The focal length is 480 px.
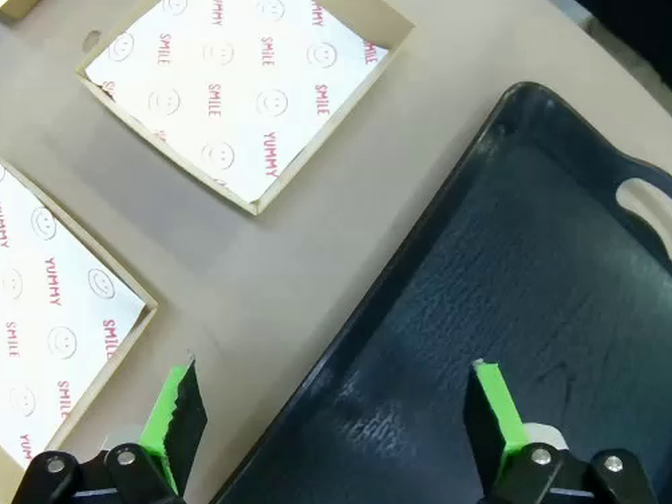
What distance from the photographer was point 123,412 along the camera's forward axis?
23.0 centimetres

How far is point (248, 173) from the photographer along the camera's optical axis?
0.255m

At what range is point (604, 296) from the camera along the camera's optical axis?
276mm

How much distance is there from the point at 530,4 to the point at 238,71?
0.222 meters

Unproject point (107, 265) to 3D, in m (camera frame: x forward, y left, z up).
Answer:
(0.234, 0.118, -0.007)

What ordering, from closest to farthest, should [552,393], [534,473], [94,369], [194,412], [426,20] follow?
1. [534,473]
2. [194,412]
3. [94,369]
4. [552,393]
5. [426,20]

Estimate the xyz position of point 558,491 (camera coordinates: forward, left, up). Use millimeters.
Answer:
(87, -47, -51)

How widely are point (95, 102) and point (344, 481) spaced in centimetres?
25.4

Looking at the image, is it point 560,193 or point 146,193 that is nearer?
point 146,193

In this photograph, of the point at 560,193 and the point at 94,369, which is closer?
the point at 94,369

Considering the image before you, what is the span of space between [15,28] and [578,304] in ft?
1.326

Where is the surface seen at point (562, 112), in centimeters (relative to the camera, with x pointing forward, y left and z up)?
(26.9, -14.0, 8.5)

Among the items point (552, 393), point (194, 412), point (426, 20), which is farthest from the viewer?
point (426, 20)

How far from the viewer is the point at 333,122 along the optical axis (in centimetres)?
26.1

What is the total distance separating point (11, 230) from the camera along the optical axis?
0.728 feet

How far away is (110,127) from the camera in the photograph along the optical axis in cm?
25.0

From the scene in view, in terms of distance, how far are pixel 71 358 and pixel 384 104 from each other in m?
0.228

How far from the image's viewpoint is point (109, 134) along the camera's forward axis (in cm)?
24.9

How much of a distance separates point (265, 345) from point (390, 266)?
0.076 metres

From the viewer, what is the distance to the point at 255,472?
221 mm

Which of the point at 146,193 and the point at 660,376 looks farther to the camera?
the point at 660,376

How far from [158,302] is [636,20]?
730 mm

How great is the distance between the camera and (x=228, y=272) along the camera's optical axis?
24.9 cm
